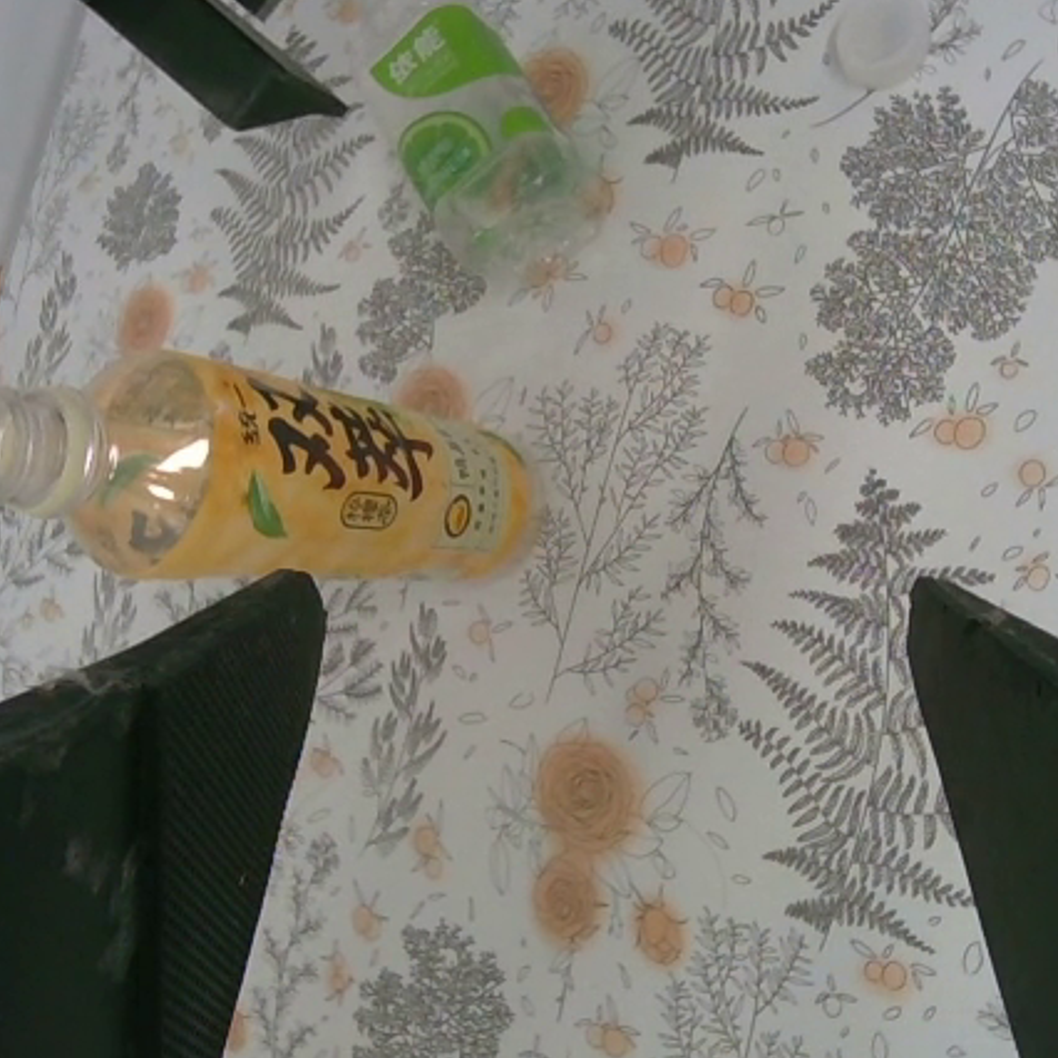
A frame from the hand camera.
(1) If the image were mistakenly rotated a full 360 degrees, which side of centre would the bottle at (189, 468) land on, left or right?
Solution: left
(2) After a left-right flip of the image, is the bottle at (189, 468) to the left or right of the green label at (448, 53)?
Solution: right
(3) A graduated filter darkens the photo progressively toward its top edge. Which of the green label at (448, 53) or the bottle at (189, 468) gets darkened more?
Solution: the green label
